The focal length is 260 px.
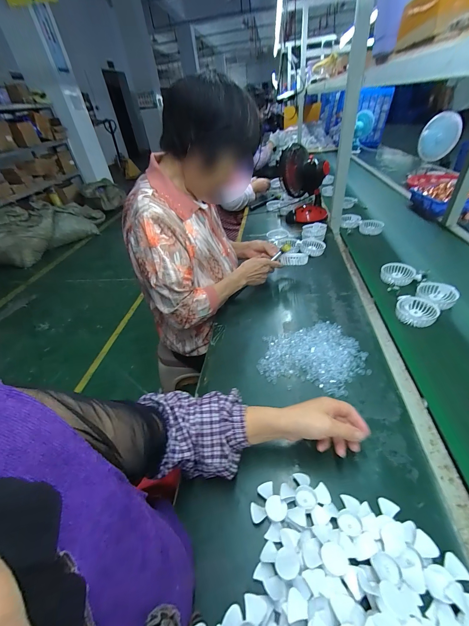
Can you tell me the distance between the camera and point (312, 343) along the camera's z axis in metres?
0.618

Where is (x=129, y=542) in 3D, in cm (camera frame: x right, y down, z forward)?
(-8.4, 18.3, 20.5)

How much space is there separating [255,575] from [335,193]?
1.194 metres

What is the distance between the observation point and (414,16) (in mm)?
531

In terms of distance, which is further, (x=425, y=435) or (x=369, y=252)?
(x=369, y=252)

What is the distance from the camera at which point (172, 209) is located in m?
0.639

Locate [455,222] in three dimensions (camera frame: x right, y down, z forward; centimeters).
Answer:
(92.4, -38.0, 107.8)

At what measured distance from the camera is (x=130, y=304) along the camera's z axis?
2.387 m

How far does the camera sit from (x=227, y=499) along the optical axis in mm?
400

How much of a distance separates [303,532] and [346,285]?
652mm

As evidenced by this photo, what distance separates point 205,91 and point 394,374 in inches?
27.67

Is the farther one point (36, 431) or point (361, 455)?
point (361, 455)

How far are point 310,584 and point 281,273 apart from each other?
0.754m

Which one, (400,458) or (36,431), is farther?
(400,458)

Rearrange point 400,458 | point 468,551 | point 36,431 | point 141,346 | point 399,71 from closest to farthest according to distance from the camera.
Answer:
point 36,431 → point 468,551 → point 400,458 → point 399,71 → point 141,346

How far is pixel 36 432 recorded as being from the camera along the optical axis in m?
0.178

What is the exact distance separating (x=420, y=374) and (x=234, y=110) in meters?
0.753

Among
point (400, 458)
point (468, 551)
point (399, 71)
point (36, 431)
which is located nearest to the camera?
point (36, 431)

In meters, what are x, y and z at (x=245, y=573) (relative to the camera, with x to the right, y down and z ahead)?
(0.015, 0.336, 0.332)

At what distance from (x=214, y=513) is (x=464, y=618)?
0.986 feet

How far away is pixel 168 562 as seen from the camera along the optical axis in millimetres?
252

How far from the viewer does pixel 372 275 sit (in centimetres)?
85.1

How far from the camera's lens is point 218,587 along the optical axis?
0.327m
